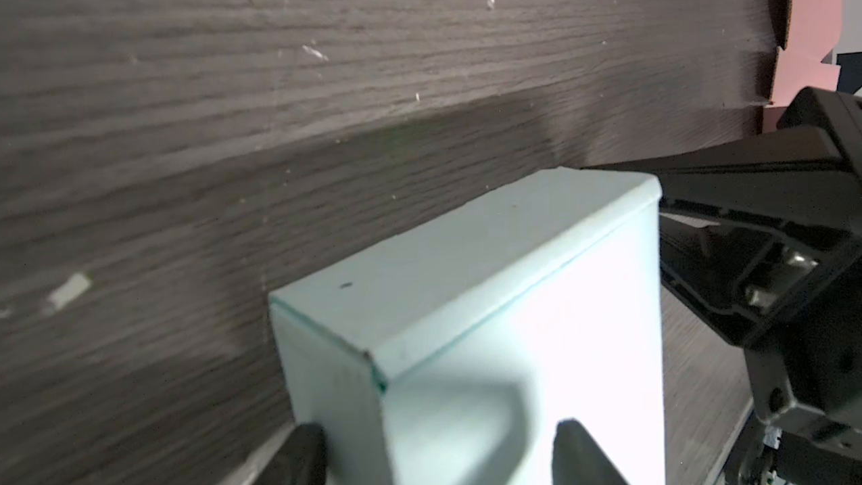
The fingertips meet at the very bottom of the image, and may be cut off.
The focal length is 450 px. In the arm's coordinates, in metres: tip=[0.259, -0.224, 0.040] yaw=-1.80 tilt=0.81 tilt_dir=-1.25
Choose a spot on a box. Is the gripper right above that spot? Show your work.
Box: pixel (483, 329)
Where the gripper would land: (431, 453)
Offset right in the picture ≈ 0.003 m
Offset up in the picture ≈ 0.026 m
Picture right, in the arm's axes = (cos(yaw), sin(yaw)) = (cos(-1.80), sin(-1.80)) = (-0.227, -0.974)
Picture up, in the arm's axes = (-sin(yaw), cos(yaw)) = (0.974, -0.227)
Move = offset right * picture right + offset up * picture up = 0.003 * (-0.227, -0.974) + 0.026 * (0.974, -0.227) = (0.025, -0.009) m
New position = tip + move = (0.259, -0.224) + (0.025, -0.009) = (0.284, -0.233) m
Length of the move = sqrt(0.025^2 + (-0.009)^2) = 0.027 m
Lined up (within 0.02 m)? 0.027 >= 0.02, so no
